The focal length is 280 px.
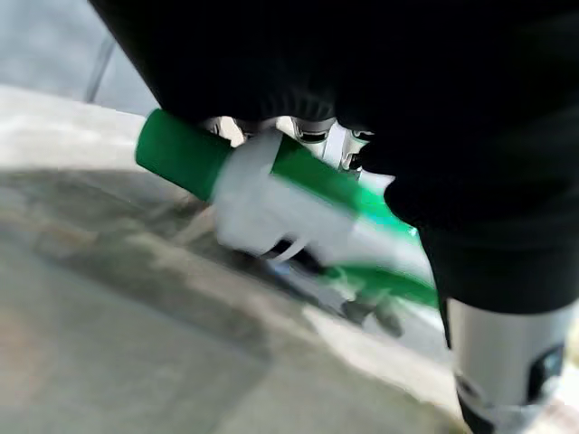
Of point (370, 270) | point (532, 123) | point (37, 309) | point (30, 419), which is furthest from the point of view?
point (370, 270)

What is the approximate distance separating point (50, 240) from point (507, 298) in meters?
0.177

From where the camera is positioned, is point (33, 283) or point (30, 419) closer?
point (30, 419)

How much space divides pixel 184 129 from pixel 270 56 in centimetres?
5.7

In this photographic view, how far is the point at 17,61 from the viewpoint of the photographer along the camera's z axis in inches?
17.36

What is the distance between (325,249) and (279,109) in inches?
2.46

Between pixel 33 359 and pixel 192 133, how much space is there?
0.090 metres

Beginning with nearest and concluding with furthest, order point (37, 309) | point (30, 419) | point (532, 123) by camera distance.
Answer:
point (532, 123) → point (30, 419) → point (37, 309)

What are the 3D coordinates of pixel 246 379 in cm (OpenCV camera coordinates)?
(-2.0, 5.9, 11.5)

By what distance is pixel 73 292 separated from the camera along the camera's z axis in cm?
11.5

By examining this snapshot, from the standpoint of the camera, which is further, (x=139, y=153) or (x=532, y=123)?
(x=139, y=153)

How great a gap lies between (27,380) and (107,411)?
0.024 metres

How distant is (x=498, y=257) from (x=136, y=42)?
0.098m

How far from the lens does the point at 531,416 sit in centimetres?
9.2

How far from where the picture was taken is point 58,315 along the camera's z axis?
0.341ft

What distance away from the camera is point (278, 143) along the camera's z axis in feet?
0.363

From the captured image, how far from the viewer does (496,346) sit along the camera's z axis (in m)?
0.082

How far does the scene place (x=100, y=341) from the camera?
0.104m

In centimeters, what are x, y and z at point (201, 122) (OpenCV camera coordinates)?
(-3.4, -4.0, 10.4)

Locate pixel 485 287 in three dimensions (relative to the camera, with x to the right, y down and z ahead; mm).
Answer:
(49, 14, 73)

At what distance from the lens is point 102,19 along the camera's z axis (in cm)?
6.4

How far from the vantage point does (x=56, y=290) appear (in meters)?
0.112
